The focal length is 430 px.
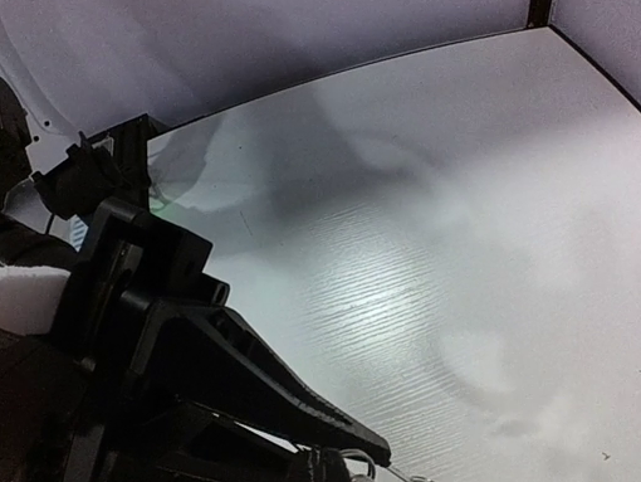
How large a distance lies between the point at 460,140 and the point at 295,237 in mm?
238

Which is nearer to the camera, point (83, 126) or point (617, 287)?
point (617, 287)

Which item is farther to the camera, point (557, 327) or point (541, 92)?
point (541, 92)

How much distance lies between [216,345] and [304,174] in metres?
0.43

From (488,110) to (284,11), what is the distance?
0.32 meters

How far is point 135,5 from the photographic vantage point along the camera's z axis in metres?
0.49

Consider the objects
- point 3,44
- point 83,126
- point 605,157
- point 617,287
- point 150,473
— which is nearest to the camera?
point 150,473

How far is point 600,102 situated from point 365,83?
0.35 meters

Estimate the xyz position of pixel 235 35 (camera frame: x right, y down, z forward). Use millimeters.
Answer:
(-125, -303, 580)

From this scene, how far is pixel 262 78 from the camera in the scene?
0.66 metres

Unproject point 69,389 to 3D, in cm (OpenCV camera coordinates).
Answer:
(-6.3, 3.7, 9.1)

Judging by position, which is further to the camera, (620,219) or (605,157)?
(605,157)

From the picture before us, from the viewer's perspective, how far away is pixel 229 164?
1.791ft

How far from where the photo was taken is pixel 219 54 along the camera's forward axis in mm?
599

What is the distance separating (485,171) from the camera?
1.564ft

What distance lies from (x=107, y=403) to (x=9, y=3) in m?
0.61

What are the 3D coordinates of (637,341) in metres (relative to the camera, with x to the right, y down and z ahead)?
(0.316, 0.098, 0.340)

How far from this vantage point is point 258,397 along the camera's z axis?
0.345ft

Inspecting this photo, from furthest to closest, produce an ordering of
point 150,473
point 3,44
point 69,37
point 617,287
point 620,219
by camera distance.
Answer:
point 69,37 → point 620,219 → point 617,287 → point 3,44 → point 150,473

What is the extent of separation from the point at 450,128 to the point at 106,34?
0.49 metres

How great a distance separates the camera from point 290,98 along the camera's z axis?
1.961ft

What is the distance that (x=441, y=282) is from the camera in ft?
1.36

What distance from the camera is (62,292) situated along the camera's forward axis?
3.93 inches
